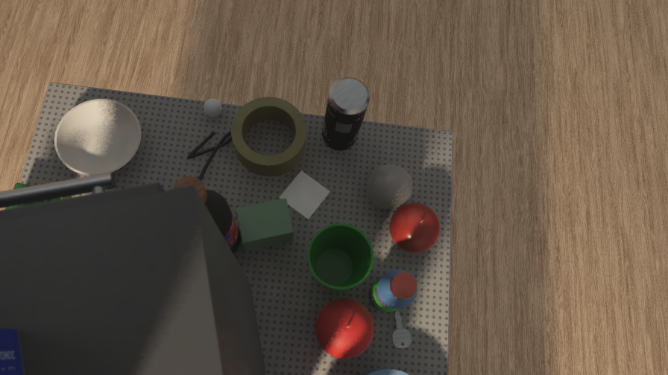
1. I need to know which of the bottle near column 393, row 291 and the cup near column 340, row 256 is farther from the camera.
The cup.
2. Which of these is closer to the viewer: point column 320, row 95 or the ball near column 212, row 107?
The ball near column 212, row 107.
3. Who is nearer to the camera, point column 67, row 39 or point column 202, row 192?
Point column 202, row 192.
